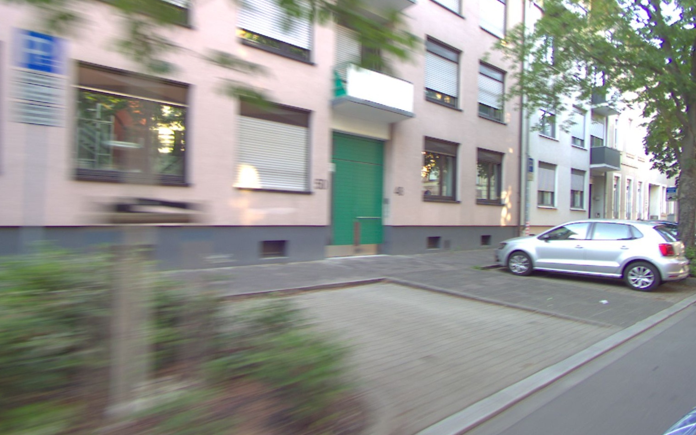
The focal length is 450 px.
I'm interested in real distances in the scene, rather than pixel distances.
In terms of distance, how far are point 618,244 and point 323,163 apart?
6.73 meters

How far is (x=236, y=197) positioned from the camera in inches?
373

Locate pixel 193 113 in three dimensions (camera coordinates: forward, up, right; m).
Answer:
(8.71, 1.98, -3.05)

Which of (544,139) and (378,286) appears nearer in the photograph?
(378,286)

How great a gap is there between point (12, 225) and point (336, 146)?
7519mm

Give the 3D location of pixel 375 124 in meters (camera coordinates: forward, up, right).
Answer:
(12.80, 2.50, 0.74)

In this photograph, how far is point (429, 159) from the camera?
16761mm

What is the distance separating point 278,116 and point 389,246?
5.07 m

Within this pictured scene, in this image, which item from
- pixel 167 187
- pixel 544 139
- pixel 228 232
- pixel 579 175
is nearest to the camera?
pixel 167 187

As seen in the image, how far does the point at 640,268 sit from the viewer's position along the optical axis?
396 inches

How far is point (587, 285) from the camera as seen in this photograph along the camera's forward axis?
31.9ft

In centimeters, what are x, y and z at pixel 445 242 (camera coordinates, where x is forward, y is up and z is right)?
(1513, -77, 312)

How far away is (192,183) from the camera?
863cm

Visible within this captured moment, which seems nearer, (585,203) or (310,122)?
(310,122)

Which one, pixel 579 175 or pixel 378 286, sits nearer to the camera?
pixel 378 286

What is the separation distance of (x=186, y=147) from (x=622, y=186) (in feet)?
91.2

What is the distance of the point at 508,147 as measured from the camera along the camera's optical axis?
1803 centimetres

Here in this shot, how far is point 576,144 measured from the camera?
22.8 m

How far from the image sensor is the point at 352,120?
12.1 m

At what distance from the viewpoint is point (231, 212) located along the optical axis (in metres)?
9.39

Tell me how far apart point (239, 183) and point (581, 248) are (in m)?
7.78

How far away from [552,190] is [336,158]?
13800 mm

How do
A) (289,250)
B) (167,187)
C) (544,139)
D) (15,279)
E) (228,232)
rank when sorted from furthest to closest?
(544,139), (289,250), (228,232), (167,187), (15,279)
